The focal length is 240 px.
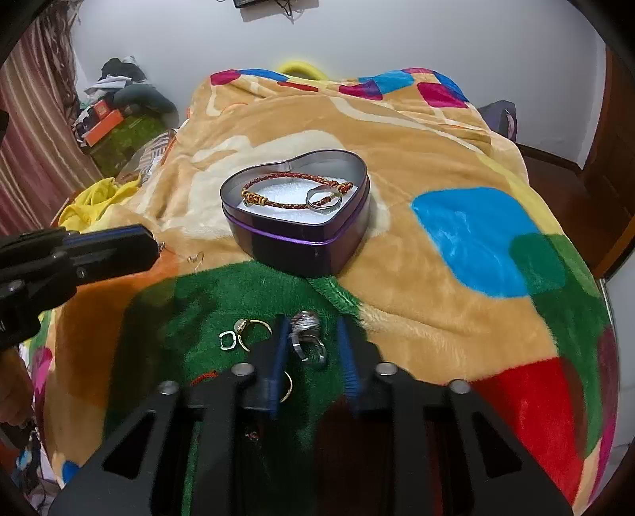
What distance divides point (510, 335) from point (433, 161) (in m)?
0.156

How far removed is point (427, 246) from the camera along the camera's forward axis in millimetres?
133

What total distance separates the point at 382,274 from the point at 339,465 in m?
0.096

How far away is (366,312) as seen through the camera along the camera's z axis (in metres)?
0.108

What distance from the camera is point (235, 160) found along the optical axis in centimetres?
24.5

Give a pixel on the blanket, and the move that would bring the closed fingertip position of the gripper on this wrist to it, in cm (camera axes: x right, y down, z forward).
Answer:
[437, 258], offset (7.2, -3.9, -0.3)

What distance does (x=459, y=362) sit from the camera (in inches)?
3.29

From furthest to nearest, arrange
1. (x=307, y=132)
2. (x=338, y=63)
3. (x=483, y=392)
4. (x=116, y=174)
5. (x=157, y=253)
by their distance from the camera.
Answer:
(x=116, y=174) → (x=338, y=63) → (x=307, y=132) → (x=157, y=253) → (x=483, y=392)

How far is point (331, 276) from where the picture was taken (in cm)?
12.9

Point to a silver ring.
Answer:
[308, 337]

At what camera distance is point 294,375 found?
102mm

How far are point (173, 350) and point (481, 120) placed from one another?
24.99 inches

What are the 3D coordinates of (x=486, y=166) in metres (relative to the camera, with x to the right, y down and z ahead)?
(0.165, -0.089, 0.171)

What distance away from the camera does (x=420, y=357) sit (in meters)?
0.090

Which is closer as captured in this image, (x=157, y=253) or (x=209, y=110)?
(x=157, y=253)

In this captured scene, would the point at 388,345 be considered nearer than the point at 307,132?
Yes

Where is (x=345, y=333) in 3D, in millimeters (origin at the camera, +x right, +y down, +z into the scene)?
(16, 30, 100)

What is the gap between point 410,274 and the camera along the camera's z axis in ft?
0.403

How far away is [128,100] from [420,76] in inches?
63.26
